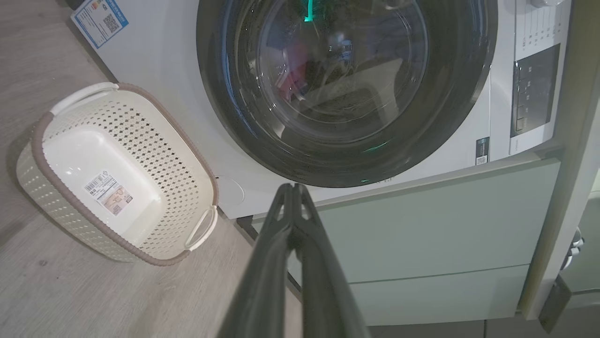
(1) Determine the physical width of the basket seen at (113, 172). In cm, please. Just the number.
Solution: 31
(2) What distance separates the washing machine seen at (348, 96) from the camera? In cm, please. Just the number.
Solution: 46
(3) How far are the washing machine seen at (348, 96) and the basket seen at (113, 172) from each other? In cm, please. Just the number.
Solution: 51
